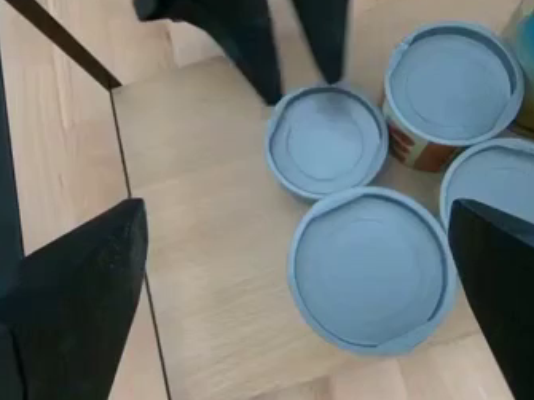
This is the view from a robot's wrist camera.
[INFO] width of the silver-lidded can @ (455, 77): 6.8 cm
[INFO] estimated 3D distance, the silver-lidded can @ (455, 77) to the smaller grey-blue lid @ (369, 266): 11.0 cm
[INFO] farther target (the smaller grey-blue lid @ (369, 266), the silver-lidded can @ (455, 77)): The silver-lidded can
